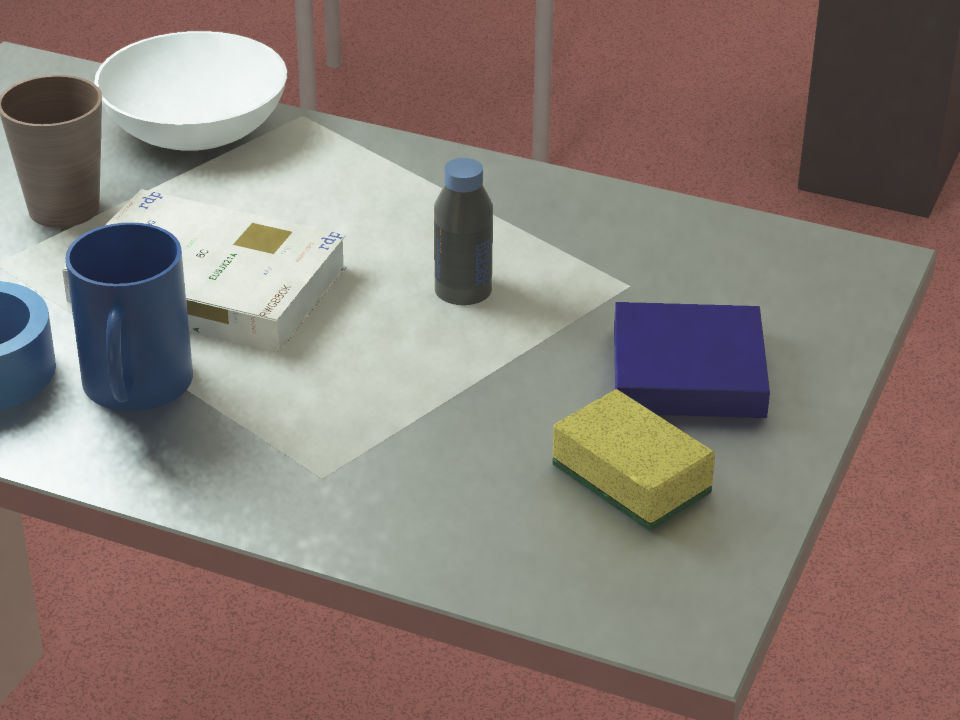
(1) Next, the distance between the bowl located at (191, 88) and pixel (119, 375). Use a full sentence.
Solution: A string stretched from the bowl located at (191, 88) to pixel (119, 375) would measure 0.51m.
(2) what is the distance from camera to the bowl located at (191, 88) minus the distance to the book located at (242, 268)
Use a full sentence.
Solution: The camera's distance to the bowl located at (191, 88) is greater than its distance to the book located at (242, 268) by 0.27m.
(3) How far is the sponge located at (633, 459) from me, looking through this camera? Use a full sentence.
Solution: Along the camera's viewing axis, the sponge located at (633, 459) is 1.45m out.
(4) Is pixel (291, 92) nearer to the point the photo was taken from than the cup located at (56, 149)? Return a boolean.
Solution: False
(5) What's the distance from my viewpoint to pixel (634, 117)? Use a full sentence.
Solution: The estimated depth of pixel (634, 117) from the camera is 3.63m.
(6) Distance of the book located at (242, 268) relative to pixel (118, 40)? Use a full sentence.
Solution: The vector from pixel (118, 40) to the book located at (242, 268) has a length of 2.31m.
